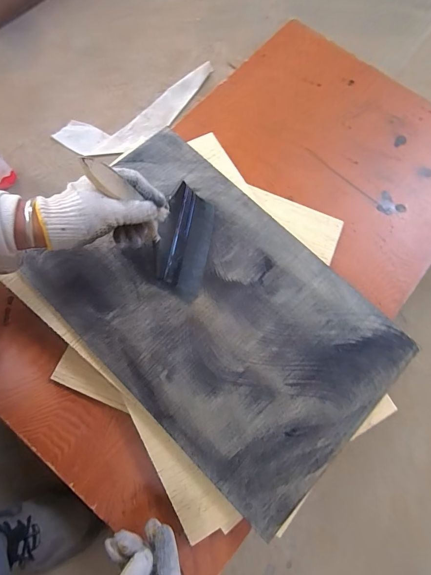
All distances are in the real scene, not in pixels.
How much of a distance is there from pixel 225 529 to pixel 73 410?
27.6 centimetres

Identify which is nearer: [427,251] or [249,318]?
[249,318]

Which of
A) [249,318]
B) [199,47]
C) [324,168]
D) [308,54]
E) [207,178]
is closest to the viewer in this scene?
[249,318]

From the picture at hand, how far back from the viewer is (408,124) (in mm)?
673

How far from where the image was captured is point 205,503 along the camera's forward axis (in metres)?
0.403

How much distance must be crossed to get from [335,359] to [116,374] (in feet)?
1.072

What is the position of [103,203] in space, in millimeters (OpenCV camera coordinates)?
(-135, -98, 373)

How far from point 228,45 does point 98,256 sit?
72.4 cm

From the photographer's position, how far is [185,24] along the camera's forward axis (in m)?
0.882

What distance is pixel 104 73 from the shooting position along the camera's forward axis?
2.684 ft

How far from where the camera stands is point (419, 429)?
0.557 m

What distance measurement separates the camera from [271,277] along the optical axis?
1.645ft

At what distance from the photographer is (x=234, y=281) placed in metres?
0.497

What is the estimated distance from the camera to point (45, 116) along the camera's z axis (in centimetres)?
76.1

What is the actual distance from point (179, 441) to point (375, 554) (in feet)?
1.308

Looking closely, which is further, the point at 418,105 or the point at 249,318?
the point at 418,105

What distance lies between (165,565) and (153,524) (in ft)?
0.148

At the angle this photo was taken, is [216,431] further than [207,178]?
No

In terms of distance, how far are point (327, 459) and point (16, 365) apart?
48.3cm

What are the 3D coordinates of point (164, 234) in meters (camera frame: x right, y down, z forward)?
(-0.074, -0.074, 0.450)

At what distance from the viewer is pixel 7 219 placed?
1.115 ft

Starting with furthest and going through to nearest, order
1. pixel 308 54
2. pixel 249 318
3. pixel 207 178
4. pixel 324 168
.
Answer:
pixel 308 54 → pixel 324 168 → pixel 207 178 → pixel 249 318

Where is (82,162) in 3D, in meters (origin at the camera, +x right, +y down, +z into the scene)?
(-0.150, -0.138, 0.352)
